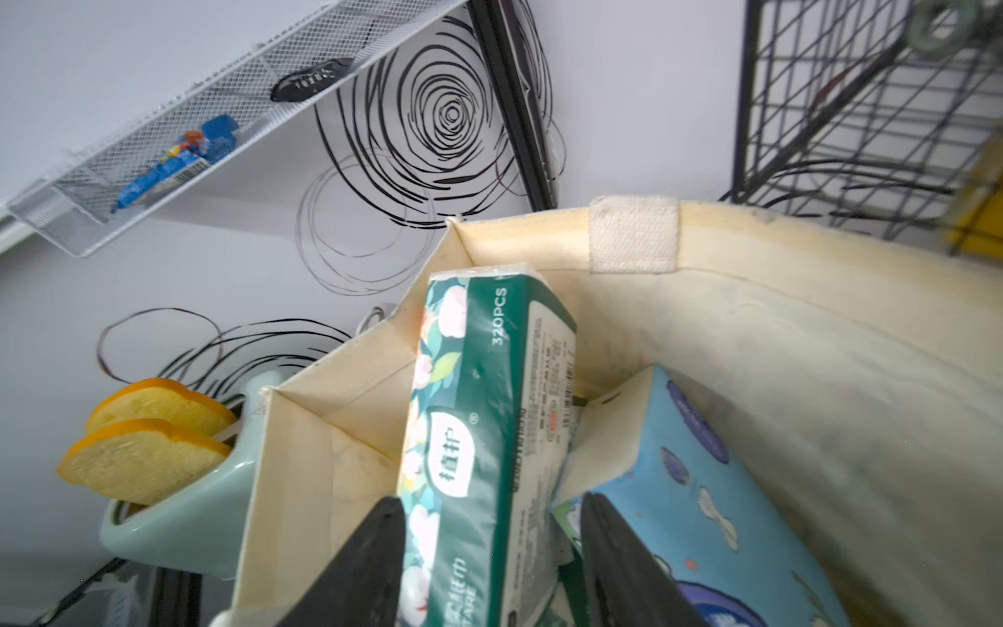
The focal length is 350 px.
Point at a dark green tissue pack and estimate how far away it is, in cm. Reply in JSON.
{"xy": [489, 406], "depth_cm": 13.6}
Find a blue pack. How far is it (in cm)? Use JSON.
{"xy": [677, 476], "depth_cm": 14.8}
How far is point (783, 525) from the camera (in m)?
0.176
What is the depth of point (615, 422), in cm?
18.0
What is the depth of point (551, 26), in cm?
43.3
